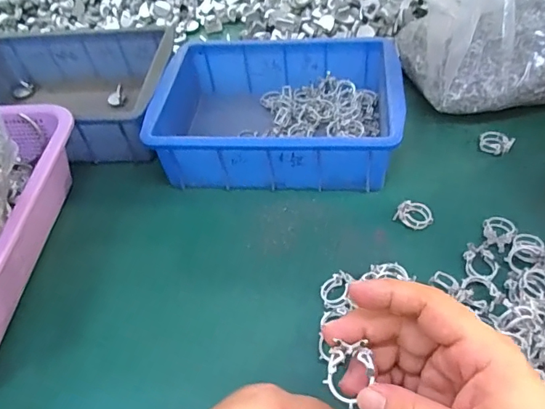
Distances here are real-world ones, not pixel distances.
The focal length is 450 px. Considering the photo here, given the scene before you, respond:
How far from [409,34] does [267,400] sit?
0.459 metres

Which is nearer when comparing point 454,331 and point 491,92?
point 454,331

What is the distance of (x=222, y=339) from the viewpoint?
35.4 centimetres

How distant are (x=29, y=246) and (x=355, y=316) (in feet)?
0.978

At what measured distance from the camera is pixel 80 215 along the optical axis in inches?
18.02

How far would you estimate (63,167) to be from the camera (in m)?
0.431

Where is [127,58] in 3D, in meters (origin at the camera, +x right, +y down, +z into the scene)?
(-0.186, -0.187, 0.584)

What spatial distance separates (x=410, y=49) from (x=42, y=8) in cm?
52.8

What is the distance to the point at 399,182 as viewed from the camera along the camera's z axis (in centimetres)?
44.5

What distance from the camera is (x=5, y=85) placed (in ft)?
1.946

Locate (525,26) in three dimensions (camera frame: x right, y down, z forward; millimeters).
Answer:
(267, -188, 463)

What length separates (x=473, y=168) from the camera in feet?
1.460

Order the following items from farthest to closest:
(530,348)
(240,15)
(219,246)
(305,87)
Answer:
1. (240,15)
2. (305,87)
3. (219,246)
4. (530,348)

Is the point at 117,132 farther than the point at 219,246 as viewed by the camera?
Yes

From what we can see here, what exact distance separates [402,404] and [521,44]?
16.05 inches

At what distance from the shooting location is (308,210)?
17.10 inches

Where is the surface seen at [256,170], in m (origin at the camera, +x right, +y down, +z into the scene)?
(-0.015, -0.033, 0.438)

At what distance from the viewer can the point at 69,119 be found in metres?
0.436

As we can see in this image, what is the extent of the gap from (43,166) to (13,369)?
0.541 ft

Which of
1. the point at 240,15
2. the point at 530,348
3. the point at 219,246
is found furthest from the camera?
the point at 240,15

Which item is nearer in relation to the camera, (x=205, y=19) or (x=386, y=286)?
(x=386, y=286)

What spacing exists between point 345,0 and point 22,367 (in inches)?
21.75

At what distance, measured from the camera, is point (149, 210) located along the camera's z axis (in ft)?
1.488
